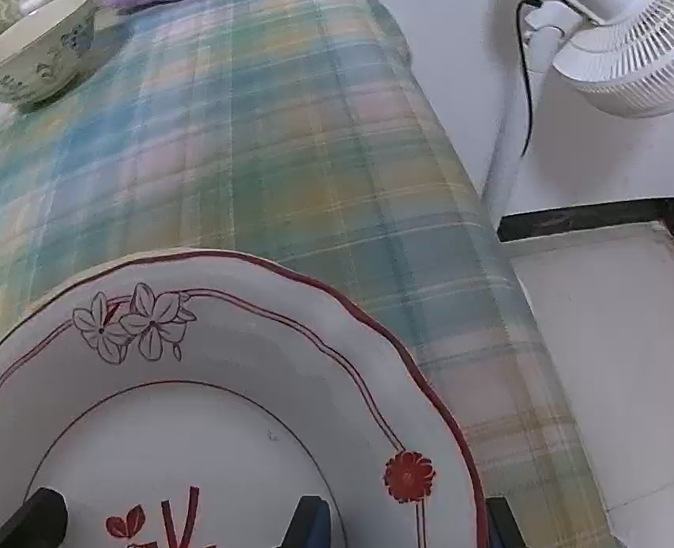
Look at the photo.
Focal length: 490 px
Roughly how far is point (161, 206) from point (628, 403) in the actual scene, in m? I get 0.952 m.
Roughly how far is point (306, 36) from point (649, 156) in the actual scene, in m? I get 0.893 m.
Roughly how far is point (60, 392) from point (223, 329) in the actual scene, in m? I get 0.064 m.
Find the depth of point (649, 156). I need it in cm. 89.1 cm, roughly.
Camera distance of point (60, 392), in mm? Estimated at 143 mm.
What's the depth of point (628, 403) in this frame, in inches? About 33.1 in.
